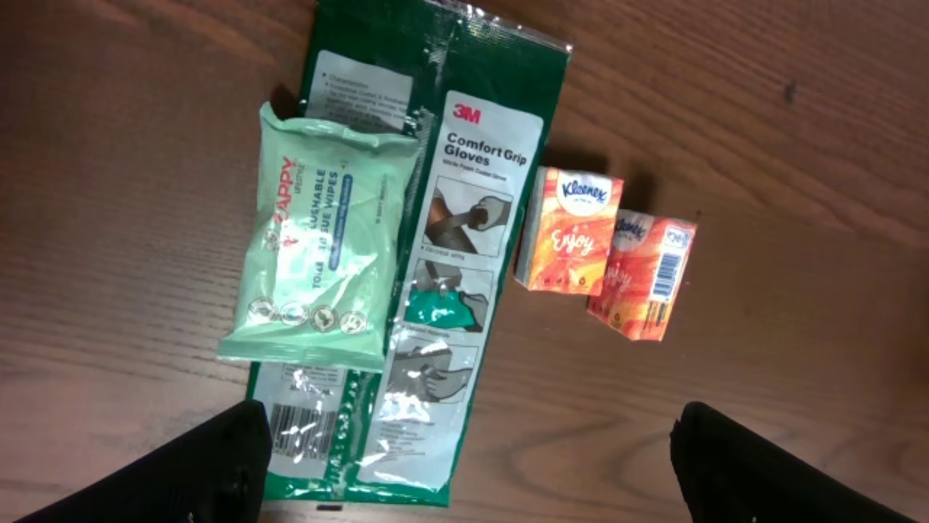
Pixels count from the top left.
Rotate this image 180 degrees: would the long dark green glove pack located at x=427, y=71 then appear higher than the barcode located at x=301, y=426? no
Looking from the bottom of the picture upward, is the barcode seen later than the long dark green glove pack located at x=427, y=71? no
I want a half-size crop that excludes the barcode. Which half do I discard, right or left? left
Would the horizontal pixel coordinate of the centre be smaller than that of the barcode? no
